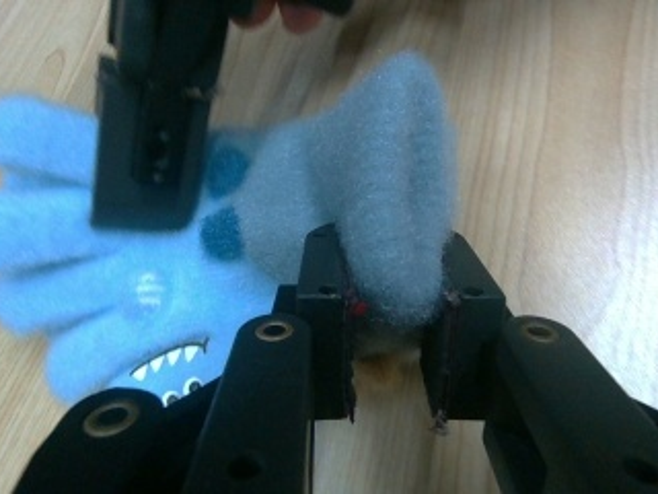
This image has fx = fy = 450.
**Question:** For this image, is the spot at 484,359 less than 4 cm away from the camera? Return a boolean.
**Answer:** false

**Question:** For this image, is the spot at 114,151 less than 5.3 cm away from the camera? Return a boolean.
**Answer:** false

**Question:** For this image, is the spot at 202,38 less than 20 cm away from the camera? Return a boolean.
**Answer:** true

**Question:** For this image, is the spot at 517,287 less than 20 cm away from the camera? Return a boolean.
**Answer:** true

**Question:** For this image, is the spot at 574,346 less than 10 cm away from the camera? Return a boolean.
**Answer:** true

